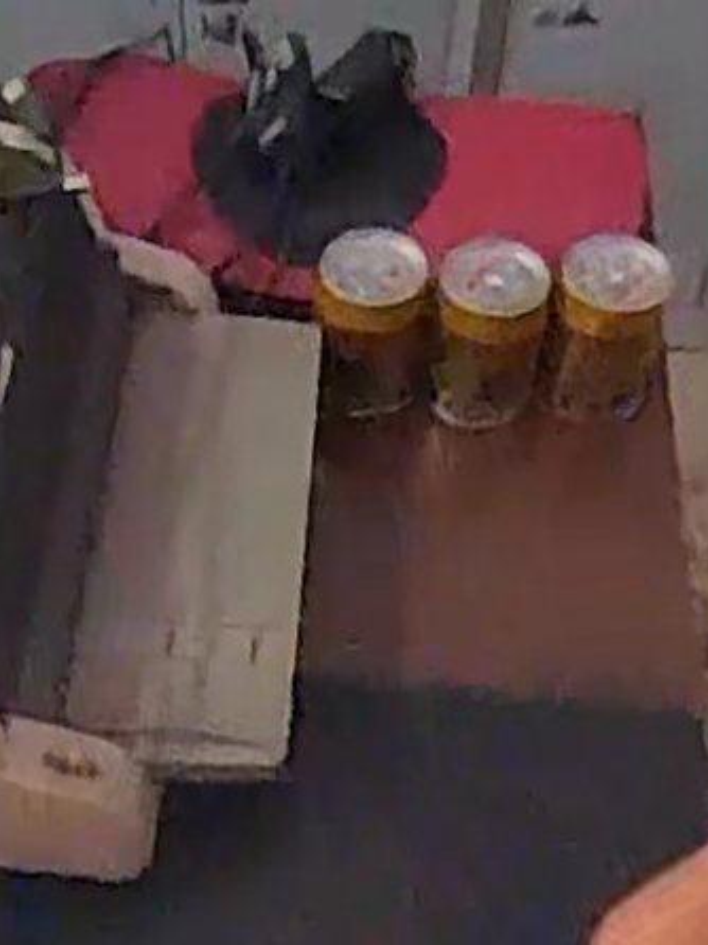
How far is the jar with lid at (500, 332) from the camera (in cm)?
89.3
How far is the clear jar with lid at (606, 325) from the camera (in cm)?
88.7
